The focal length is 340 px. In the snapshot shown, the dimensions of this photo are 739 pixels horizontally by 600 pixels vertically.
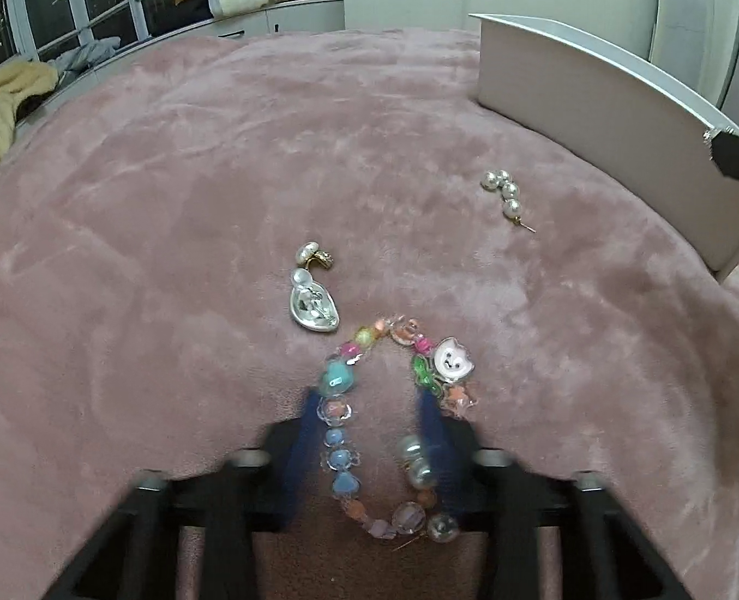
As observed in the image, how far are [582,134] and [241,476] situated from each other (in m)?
0.310

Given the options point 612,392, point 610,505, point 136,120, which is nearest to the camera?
point 610,505

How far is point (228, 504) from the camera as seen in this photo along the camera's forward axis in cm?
6.0

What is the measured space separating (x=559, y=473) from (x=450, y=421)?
5.5 cm

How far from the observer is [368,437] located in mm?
111

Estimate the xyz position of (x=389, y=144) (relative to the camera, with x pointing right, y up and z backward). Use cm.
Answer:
(1.4, 10.7, -21.2)

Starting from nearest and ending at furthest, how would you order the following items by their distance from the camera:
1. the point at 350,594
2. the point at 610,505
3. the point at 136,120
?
the point at 610,505, the point at 350,594, the point at 136,120

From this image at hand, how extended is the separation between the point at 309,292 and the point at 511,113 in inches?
10.37

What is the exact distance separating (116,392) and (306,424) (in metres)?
0.091

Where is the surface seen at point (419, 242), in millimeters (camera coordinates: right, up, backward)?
(25, 29, -165)

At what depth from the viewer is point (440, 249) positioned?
16.3cm

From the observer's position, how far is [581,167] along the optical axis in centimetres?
20.9

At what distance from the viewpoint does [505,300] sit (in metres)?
0.147

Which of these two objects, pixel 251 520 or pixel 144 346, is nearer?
pixel 251 520

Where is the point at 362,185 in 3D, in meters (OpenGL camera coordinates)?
(-0.004, 0.066, -0.185)

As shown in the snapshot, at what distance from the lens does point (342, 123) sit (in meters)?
0.230

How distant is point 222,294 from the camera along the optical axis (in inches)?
5.63

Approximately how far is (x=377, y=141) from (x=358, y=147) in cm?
1.6

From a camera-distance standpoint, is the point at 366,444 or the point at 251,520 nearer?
the point at 251,520

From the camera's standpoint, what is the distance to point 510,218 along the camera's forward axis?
0.576ft

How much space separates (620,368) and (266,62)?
0.477 meters

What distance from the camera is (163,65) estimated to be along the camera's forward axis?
0.354 meters

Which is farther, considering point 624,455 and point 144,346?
point 144,346
